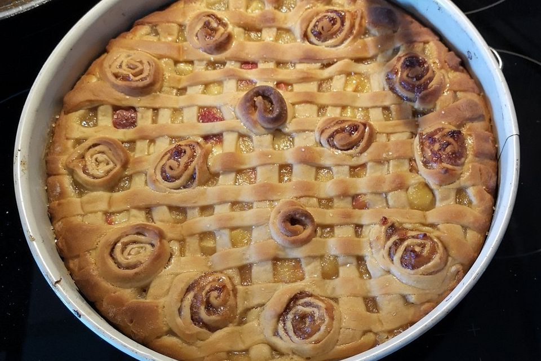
Prompt: Give me a length estimate for the pastry rose swirl at x=410, y=254. Round it. Write numbers in words.
Response: five centimetres

